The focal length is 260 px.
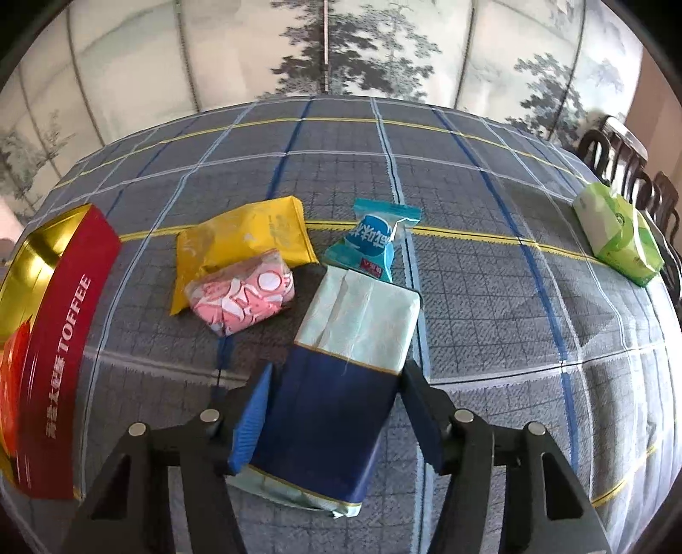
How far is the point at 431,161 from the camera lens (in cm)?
23.3

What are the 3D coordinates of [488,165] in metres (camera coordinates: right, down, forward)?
(0.179, -0.153, 0.243)

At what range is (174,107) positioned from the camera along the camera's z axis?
654 millimetres

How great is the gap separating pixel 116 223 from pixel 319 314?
24.3 cm

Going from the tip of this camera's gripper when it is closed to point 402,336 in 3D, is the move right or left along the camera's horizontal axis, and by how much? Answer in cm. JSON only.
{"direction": "right", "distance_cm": 2.8}

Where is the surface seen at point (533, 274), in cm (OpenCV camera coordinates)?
(14.9, -1.6, 15.7)

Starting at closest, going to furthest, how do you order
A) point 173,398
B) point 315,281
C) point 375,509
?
point 375,509 → point 173,398 → point 315,281

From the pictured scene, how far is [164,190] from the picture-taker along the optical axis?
21.2 cm

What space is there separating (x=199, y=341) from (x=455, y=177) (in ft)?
0.83

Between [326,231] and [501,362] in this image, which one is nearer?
[501,362]

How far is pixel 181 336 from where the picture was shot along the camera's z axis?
13.1 cm

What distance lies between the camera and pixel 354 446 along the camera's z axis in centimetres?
8.8

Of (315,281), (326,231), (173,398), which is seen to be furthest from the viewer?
(326,231)

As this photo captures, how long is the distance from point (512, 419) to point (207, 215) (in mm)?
250

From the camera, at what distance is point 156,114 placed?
0.65 meters

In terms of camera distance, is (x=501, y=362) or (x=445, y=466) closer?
(x=445, y=466)

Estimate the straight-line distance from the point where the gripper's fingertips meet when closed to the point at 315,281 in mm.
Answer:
51

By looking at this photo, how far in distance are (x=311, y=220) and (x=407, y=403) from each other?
0.14m

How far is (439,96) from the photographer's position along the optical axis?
70.1 centimetres

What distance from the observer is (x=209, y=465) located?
0.167ft

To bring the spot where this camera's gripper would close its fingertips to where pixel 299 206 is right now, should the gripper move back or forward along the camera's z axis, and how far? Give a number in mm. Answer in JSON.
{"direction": "forward", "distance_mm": 49}

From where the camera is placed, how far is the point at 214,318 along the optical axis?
11.0cm

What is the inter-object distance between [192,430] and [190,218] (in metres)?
0.18

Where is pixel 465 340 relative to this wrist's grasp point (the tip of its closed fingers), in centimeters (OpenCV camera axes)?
(7.1, -1.1, 0.3)

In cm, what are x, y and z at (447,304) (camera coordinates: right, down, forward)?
(6.5, 0.6, 14.4)

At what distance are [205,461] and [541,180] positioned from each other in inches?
16.13

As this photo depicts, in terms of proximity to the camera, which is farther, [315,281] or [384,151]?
[384,151]
